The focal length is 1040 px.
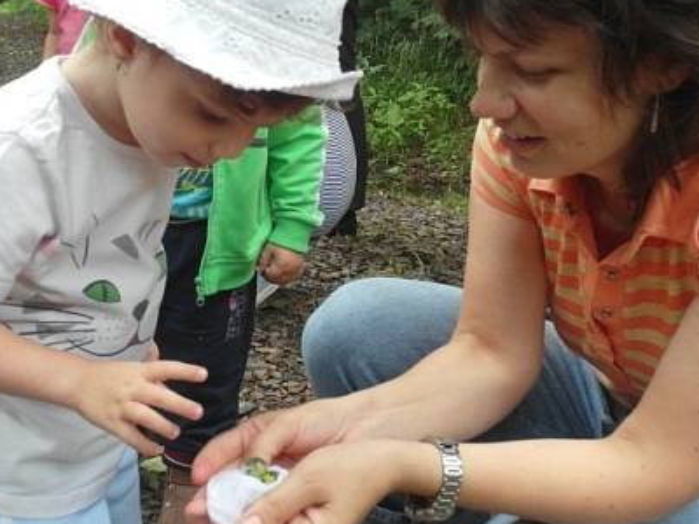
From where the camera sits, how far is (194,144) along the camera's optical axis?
4.20 ft

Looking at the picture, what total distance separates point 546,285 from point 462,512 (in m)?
0.41

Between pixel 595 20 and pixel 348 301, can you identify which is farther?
pixel 348 301

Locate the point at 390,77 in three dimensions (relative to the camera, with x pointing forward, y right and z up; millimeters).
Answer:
(6383, 254, 1137)

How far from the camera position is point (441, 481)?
4.83 ft

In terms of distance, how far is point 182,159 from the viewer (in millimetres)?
1328

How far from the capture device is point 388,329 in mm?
1875

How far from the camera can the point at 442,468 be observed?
4.82 feet

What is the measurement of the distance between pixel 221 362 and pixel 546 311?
75cm

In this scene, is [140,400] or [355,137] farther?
[355,137]

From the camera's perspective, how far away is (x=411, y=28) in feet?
21.9

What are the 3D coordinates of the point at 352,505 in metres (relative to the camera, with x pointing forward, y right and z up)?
(1.40, 0.00, -0.32)

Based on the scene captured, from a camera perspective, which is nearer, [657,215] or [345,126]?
[657,215]

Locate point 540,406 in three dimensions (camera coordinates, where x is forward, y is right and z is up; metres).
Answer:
(1.86, 0.34, -0.26)

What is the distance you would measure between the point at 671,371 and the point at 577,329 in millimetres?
298

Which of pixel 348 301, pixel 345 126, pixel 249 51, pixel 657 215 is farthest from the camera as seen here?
pixel 345 126

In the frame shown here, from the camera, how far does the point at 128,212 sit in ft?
4.60

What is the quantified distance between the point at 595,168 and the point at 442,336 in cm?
56

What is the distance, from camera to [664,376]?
1.43 meters

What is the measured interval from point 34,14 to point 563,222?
1247 centimetres

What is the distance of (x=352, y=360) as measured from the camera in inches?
73.6

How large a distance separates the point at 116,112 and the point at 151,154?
7 centimetres

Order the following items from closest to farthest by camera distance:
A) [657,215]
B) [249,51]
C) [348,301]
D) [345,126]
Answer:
[249,51] → [657,215] → [348,301] → [345,126]
